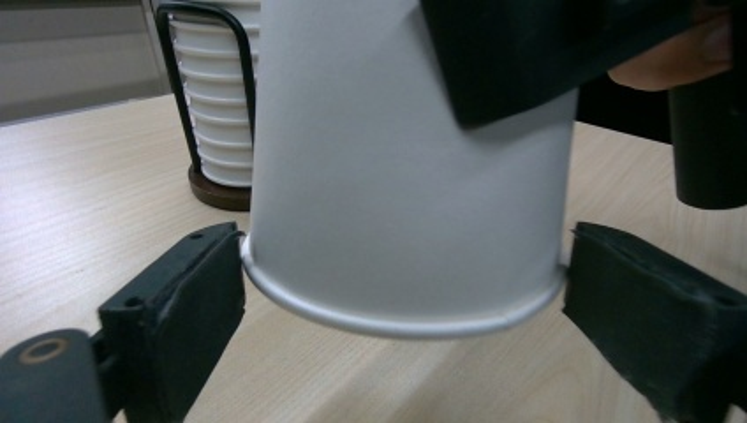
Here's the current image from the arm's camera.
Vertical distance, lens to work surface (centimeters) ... 15
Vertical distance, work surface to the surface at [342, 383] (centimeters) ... 0
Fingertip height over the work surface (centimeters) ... 8
